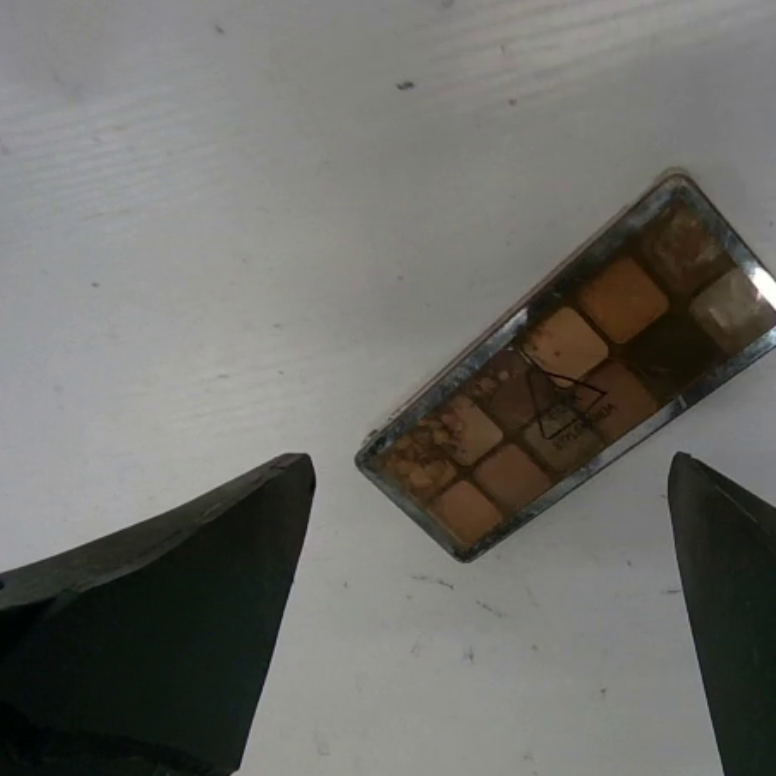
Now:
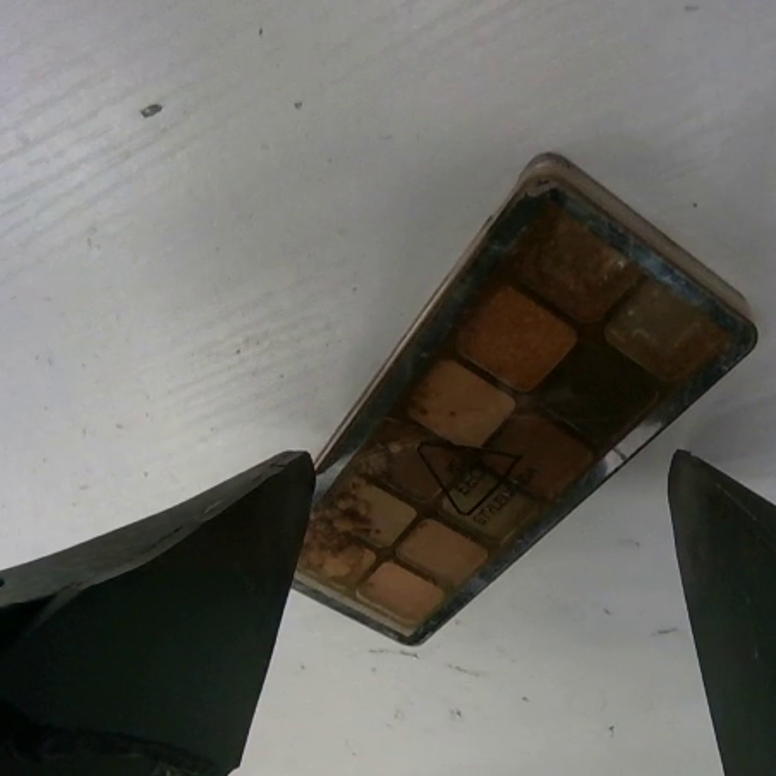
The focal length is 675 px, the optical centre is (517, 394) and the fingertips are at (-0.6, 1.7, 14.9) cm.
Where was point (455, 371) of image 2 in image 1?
[570, 317]
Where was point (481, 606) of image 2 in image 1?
[523, 542]
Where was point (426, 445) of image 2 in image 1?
[533, 372]
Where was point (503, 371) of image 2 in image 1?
[607, 323]
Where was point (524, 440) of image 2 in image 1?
[607, 383]
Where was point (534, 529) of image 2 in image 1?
[591, 466]
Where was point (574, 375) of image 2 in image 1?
[658, 335]
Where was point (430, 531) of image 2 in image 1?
[507, 455]
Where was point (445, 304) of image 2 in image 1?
[585, 257]
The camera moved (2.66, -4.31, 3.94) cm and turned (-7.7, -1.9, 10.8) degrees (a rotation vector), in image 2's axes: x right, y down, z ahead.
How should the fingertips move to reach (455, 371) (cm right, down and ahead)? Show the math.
Same point in image 1: (570, 317)
Lens distortion: small
With the camera's turn undone = (570, 317) rotated by (7.7, 1.9, -10.8) degrees = (570, 212)
Parallax in y = 212 − 371 = -159 px
Pixels from centre = 212 − 394 = -182 px
Depth = (focal length × move down − pixels from centre × move ahead) / parallax = (675 × (-4.31) − (-182) × 3.94) / (-159) = (-2909.25 − (-717.08)) / (-159) = -2192.17 / (-159) = 13.8 cm
Right of the camera = (x − centre x) × depth / focal length = (455 − 517) × 13.8 / 675 = -1.3 cm
Down from the camera = (y − centre y) × depth / focal length = (371 − 394) × 13.8 / 675 = -0.5 cm
From the fingertips = (right, down, depth) − fingertips = (-1.3, -0.5, 13.8) − (-0.6, 1.7, 14.9) = (-0.7, -2.2, -1.1) cm
Would the fingertips close on that exact spot? no
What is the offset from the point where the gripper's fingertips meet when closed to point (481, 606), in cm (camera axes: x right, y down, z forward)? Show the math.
Same point in image 1: (523, 542)
Lens distortion: small
With the camera's turn undone = (523, 542) rotated by (7.7, 1.9, -10.8) degrees = (564, 444)
Parallax in y = 444 − 606 = -162 px
Pixels from centre = 444 − 394 = 50 px
Depth = (focal length × move down − pixels from centre × move ahead) / parallax = (675 × (-4.31) − 50 × 3.94) / (-162) = (-2909.25 − 197) / (-162) = -3106.25 / (-162) = 19.2 cm
Right of the camera = (x − centre x) × depth / focal length = (481 − 517) × 19.2 / 675 = -1.0 cm
Down from the camera = (y − centre y) × depth / focal length = (606 − 394) × 19.2 / 675 = 6.0 cm
From the fingertips = (right, down, depth) − fingertips = (-1.0, 6.0, 19.2) − (-0.6, 1.7, 14.9) = (-0.4, 4.3, 4.3) cm
Would the fingertips close on that exact spot? no
